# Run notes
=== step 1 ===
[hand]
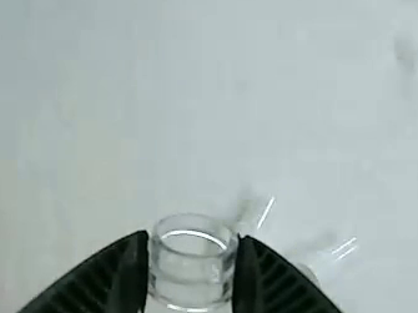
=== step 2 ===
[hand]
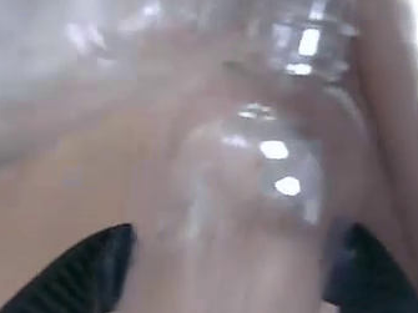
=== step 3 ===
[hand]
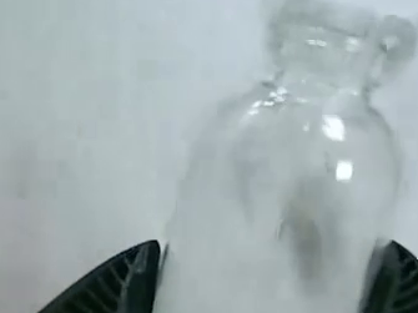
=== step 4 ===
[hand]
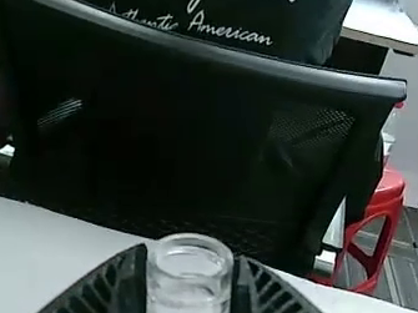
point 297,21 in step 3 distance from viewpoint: 27.3 cm
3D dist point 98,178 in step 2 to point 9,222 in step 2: 2.9 cm
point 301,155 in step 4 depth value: 59.1 cm
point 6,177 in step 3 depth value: 19.3 cm
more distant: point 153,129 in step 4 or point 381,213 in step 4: Point 381,213 in step 4
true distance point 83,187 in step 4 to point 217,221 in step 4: 17.4 cm
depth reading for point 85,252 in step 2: 12.1 cm
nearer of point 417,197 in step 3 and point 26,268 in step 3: Point 26,268 in step 3
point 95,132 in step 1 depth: 33.2 cm
